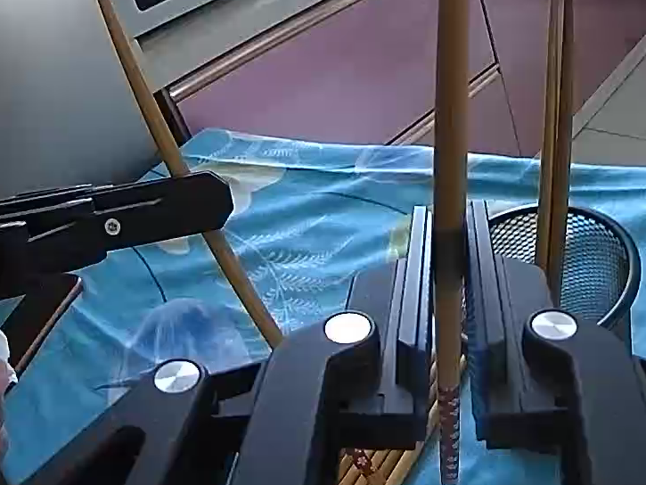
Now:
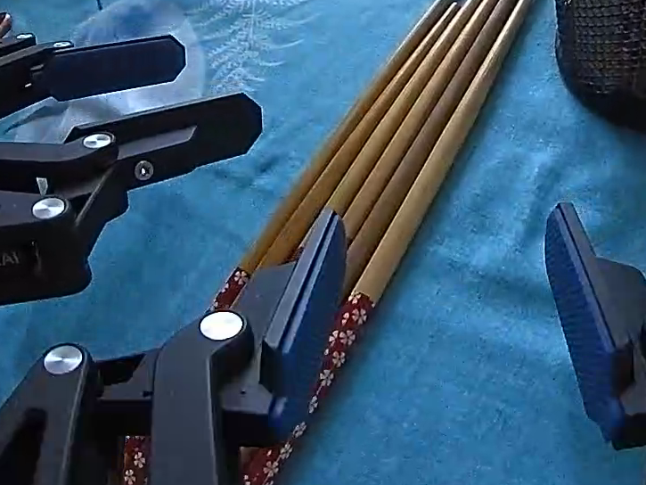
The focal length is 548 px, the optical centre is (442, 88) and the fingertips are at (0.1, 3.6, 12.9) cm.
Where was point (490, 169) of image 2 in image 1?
[435, 469]
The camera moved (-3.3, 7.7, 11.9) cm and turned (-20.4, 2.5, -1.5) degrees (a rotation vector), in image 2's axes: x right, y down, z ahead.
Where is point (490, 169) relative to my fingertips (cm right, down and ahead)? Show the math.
Match in image 1: (435, 469)
Lens distortion: large, but it has little effect on this depth
With the camera's turn undone = (435, 469) rotated by (20.4, -2.5, 1.5) degrees = (408, 229)
Parallax in x = 408 - 490 = -82 px
Pixels from centre = 408 - 442 = -34 px
Depth = (focal length * move right - pixels from centre * move ahead) / parallax = (548 * (-3.3) - (-34) * 11.9) / (-82) = (-1808.4 - (-404.6)) / (-82) = -1403.8 / (-82) = 17.1 cm
Right of the camera = (x - centre x) * depth / focal length = (490 - 442) * 17.1 / 548 = 1.5 cm
Down from the camera = (y - centre y) * depth / focal length = (169 - 88) * 17.1 / 548 = 2.5 cm
Offset = (right, down, depth) - fingertips = (1.5, 2.5, 17.1) - (0.1, 3.6, 12.9) = (1.4, -1.1, 4.2) cm
Between the fingers? no
